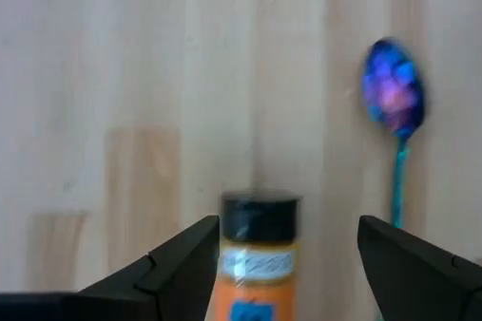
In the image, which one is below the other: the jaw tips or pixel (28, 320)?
In the image, pixel (28, 320) is below the jaw tips.
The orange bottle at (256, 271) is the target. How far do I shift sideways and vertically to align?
That's 1.4cm left and 4.2cm down.
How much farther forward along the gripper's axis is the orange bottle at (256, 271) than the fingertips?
That'd be 3.0cm.
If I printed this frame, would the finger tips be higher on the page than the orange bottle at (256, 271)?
Yes.
